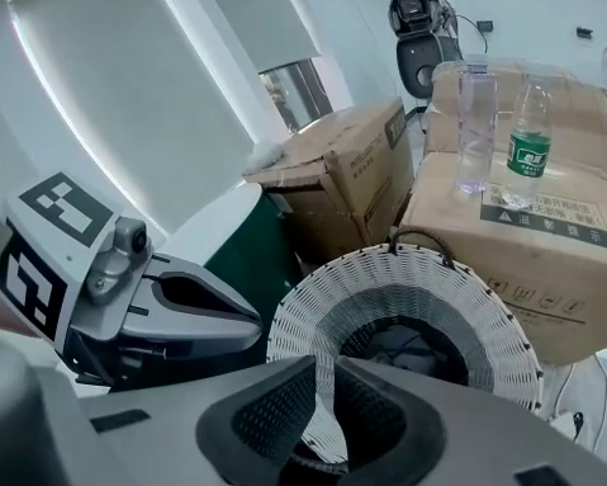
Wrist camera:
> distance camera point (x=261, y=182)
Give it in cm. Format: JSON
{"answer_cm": 68.5}
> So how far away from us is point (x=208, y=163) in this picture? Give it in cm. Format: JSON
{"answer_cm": 102.0}
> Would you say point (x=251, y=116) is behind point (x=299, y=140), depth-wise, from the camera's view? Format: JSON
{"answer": true}
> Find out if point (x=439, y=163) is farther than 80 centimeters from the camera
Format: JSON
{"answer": false}
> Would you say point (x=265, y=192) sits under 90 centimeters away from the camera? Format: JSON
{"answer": true}
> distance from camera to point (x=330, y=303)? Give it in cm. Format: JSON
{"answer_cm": 45.2}
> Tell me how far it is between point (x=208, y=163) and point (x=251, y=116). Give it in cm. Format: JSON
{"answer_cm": 36.1}
